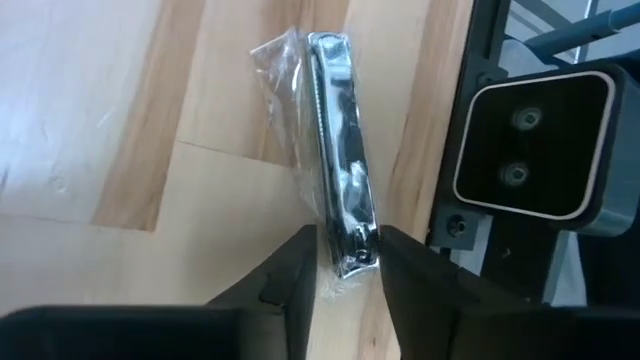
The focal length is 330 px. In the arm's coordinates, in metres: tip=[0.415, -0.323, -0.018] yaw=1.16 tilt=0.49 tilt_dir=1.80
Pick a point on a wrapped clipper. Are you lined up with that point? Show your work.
Wrapped clipper: pixel (338, 200)
Going straight down, the gripper lands at: (351, 239)
Offset right in the image ~ -0.012 m
Offset up in the image ~ 0.015 m
Image right, in the arm's axes = (cos(yaw), sin(yaw)) = (cos(1.16), sin(1.16)) = (0.399, 0.917)
Image up, in the arm's axes = (-sin(yaw), cos(yaw)) = (-0.917, 0.399)
Move = offset right * image right + offset up * image up = -0.012 * (0.399, 0.917) + 0.015 * (-0.917, 0.399) = (-0.019, -0.005) m
Target = tip + move = (0.415, -0.323) + (-0.019, -0.005) = (0.396, -0.328) m
Distance to move = sqrt((-0.019)**2 + (-0.005)**2) = 0.01965 m
Lined up (within 0.02 m)? 0.01965 < 0.02, so yes
